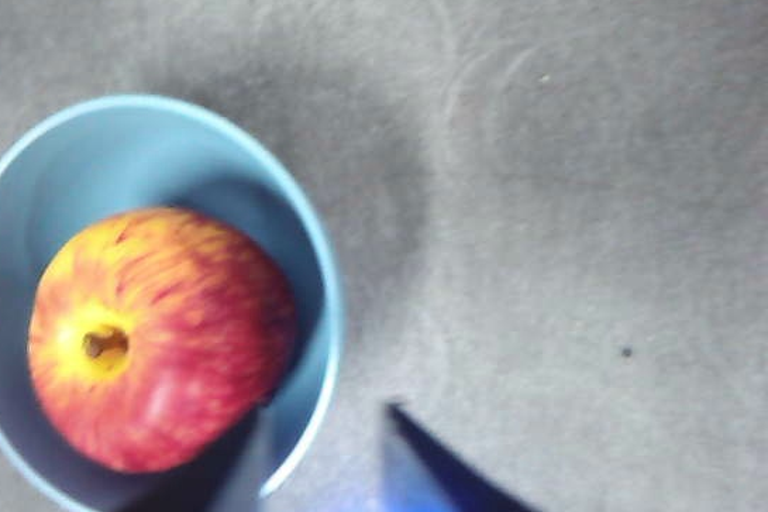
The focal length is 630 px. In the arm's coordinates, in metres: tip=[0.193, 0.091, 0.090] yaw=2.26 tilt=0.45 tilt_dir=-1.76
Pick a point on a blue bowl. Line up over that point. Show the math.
Blue bowl: at (7, 212)
Spot straight below the gripper: (398, 366)
Offset right in the image ≈ -0.112 m
Offset up in the image ≈ 0.048 m
Image right, in the arm's axes = (cos(yaw), sin(yaw)) = (cos(2.26), sin(2.26)) = (-0.636, 0.772)
Image up, in the arm's axes = (-sin(yaw), cos(yaw)) = (-0.772, -0.636)
Move = offset right · image right + offset up · image up = -0.112 · (-0.636, 0.772) + 0.048 · (-0.772, -0.636) = (0.034, -0.117) m
New position = tip + move = (0.193, 0.091) + (0.034, -0.117) = (0.227, -0.026) m
Distance to move = √(0.034² + (-0.117)²) = 0.122 m
Lined up already (within 0.02 m)? 0.122 ≥ 0.02, so no
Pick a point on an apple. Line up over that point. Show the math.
Apple: at (154, 334)
Spot straight below the gripper: (398, 366)
Offset right in the image ≈ -0.051 m
Offset up in the image ≈ 0.015 m
Image right, in the arm's axes = (cos(yaw), sin(yaw)) = (cos(2.26), sin(2.26)) = (-0.636, 0.772)
Image up, in the arm's axes = (-sin(yaw), cos(yaw)) = (-0.772, -0.636)
Move = offset right · image right + offset up · image up = -0.051 · (-0.636, 0.772) + 0.015 · (-0.772, -0.636) = (0.021, -0.049) m
New position = tip + move = (0.193, 0.091) + (0.021, -0.049) = (0.214, 0.042) m
Distance to move = √(0.021² + (-0.049)²) = 0.053 m
Lined up already (within 0.02 m)? 0.053 ≥ 0.02, so no
